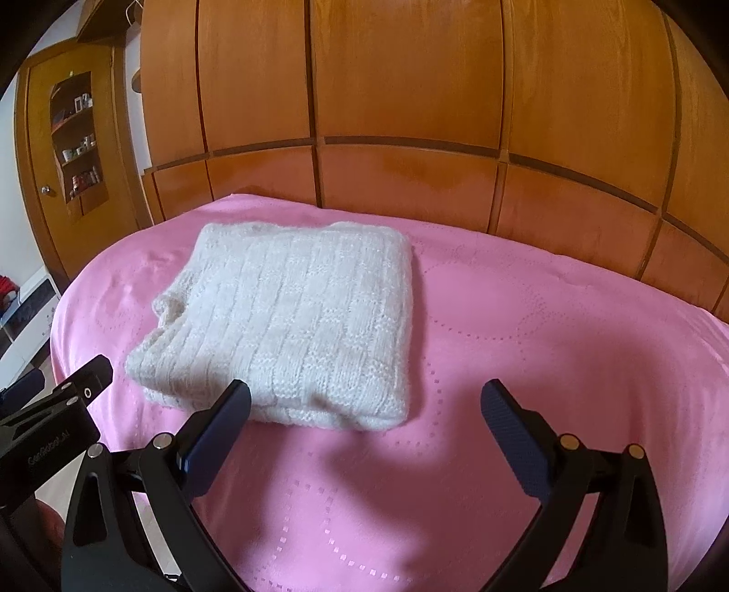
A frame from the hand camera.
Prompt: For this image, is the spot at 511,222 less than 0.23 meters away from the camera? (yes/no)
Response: No

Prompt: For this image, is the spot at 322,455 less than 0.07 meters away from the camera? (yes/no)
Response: No

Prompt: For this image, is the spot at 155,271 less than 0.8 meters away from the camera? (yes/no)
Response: Yes

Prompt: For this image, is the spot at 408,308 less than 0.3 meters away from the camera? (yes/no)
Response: Yes

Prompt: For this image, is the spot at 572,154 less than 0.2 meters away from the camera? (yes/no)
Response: No

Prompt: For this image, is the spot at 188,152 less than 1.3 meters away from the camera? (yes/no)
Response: Yes

